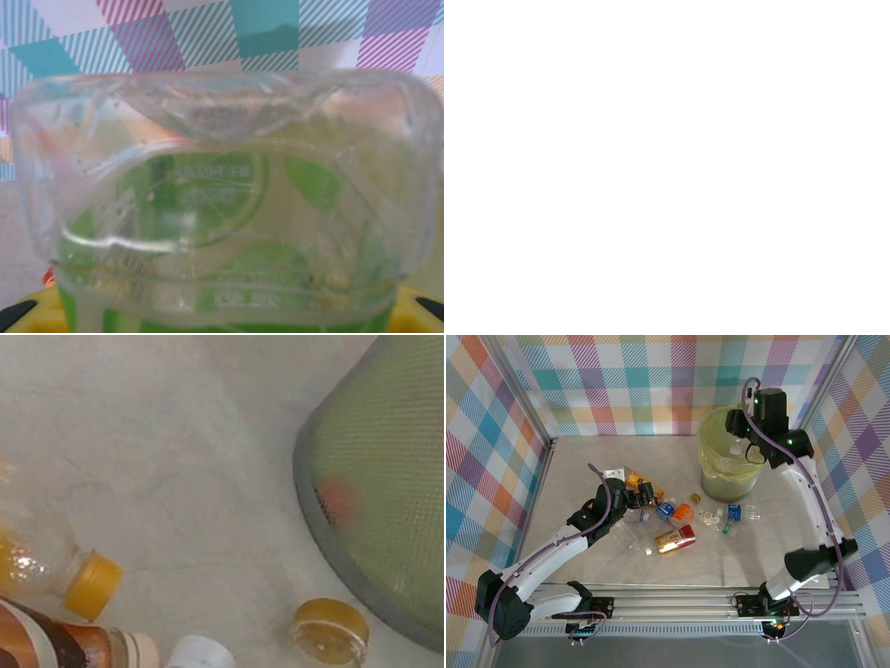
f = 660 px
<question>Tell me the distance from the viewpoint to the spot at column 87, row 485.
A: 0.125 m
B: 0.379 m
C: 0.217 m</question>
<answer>B</answer>
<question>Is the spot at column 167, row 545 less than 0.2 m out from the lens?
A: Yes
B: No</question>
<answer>B</answer>
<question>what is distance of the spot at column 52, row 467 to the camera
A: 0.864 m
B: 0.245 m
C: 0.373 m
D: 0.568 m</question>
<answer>C</answer>
